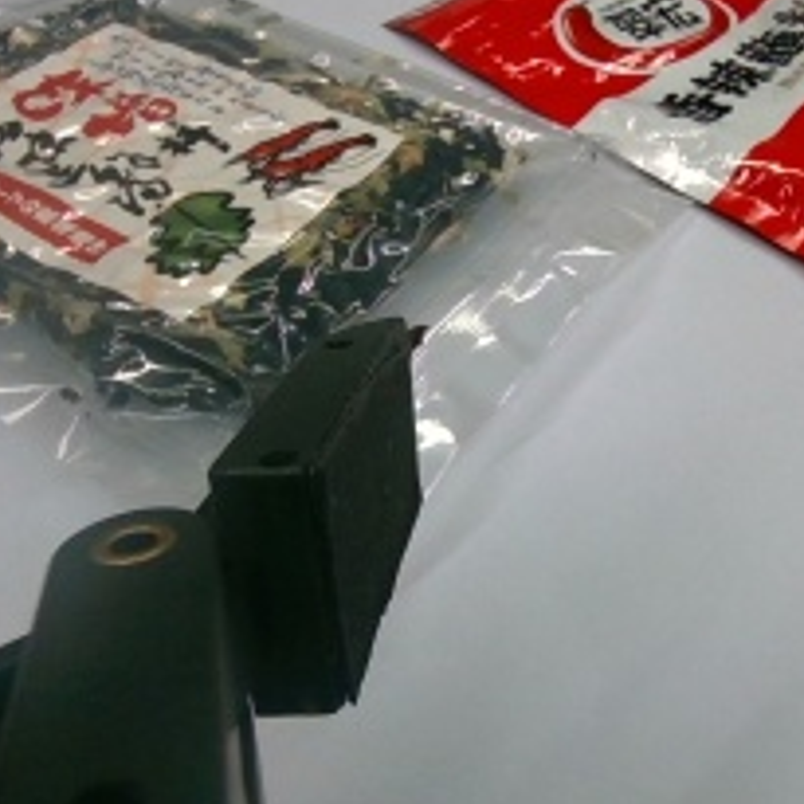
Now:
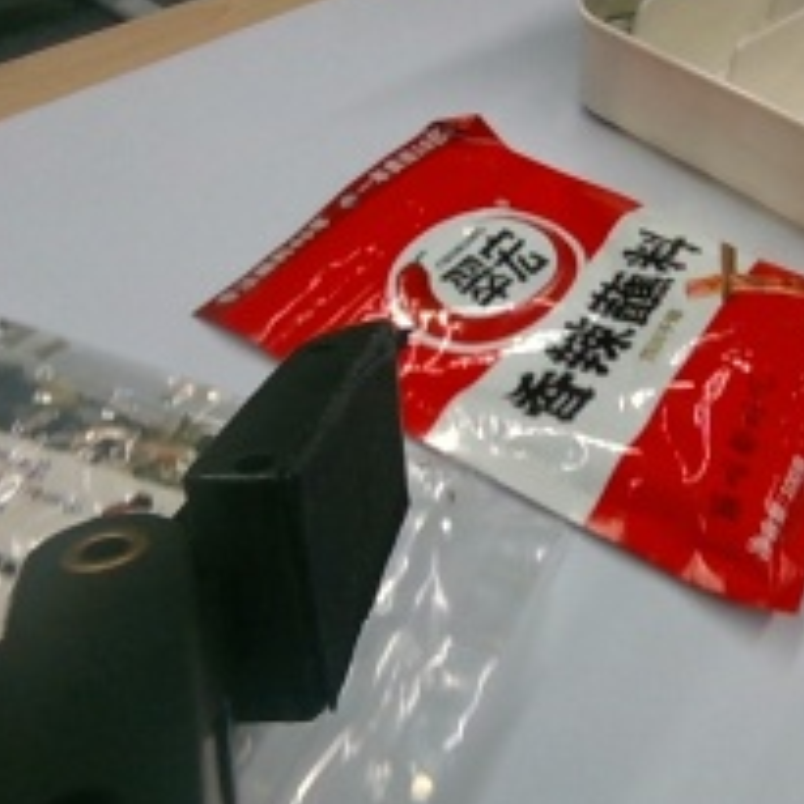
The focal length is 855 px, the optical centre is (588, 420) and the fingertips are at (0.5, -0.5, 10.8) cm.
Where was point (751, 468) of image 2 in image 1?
out of view
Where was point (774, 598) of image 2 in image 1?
out of view
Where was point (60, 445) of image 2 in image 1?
[270, 79]
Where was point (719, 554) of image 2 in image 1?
out of view
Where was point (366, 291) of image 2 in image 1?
[536, 20]
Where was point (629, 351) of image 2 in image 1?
[769, 82]
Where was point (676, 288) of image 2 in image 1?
out of view
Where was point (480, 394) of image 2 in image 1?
[627, 102]
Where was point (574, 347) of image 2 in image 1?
[718, 78]
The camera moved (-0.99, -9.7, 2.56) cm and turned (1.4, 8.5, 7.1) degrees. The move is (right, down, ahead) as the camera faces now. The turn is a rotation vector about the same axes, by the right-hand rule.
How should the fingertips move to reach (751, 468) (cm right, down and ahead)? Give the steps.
Match in image 1: out of view, so can't triangulate
Depth by eye ≈ 26.2 cm
Right of the camera = (x − centre x) × depth ÷ focal length = (751 − 588) × 26.2 ÷ 855 = 5.0 cm
Down from the camera = (y − centre y) × depth ÷ focal length = (468 − 420) × 26.2 ÷ 855 = 1.5 cm
Offset = (right, down, depth) − fingertips = (5.0, 1.5, 26.2) − (0.5, -0.5, 10.8) = (4.5, 2.0, 15.4) cm
Would closing now pinch that exact spot? no
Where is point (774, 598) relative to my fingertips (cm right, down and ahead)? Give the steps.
Match in image 1: out of view, so can't triangulate
Depth by eye ≈ 24.2 cm
Right of the camera = (x − centre x) × depth ÷ focal length = (774 − 588) × 24.2 ÷ 855 = 5.3 cm
Down from the camera = (y − centre y) × depth ÷ focal length = (598 − 420) × 24.2 ÷ 855 = 5.0 cm
Offset = (right, down, depth) − fingertips = (5.3, 5.0, 24.2) − (0.5, -0.5, 10.8) = (4.8, 5.5, 13.4) cm
Would closing now pinch that exact spot? no
